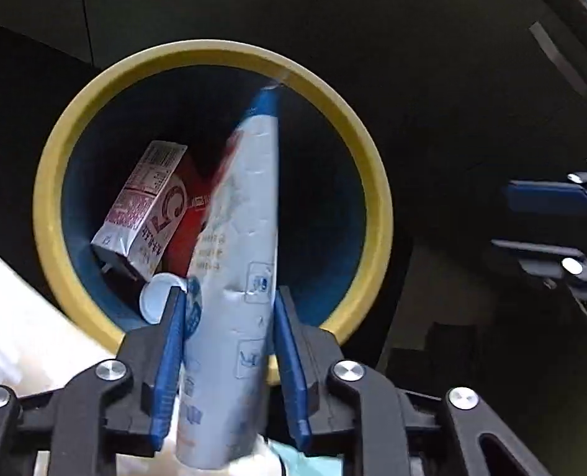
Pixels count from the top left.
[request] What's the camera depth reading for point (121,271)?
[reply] 28.2 centimetres
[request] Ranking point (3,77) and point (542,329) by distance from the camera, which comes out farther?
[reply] Point (542,329)
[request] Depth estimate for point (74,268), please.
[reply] 19.4 centimetres
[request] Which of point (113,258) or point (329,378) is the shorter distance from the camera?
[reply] Point (329,378)
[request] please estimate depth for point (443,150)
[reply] 64.7 centimetres
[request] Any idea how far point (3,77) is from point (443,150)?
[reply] 103.5 centimetres
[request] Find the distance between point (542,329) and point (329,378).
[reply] 147.5 centimetres
